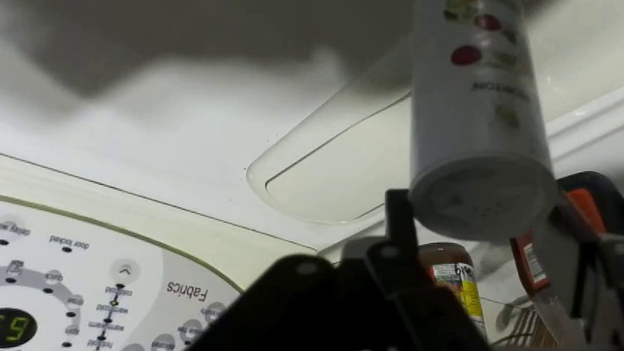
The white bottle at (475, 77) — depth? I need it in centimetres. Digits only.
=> 15.4
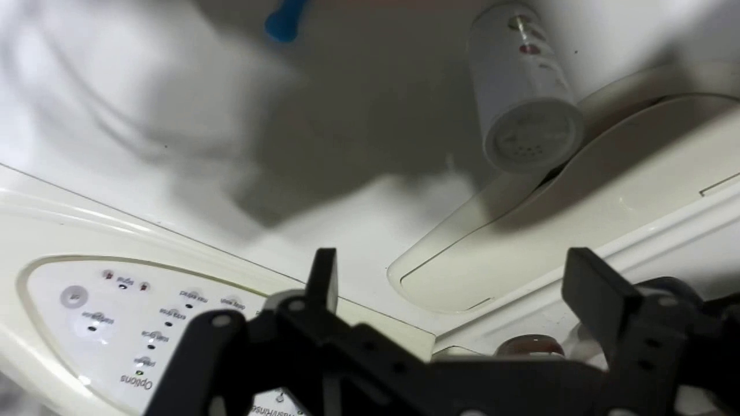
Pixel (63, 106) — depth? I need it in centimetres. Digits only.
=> 28.7
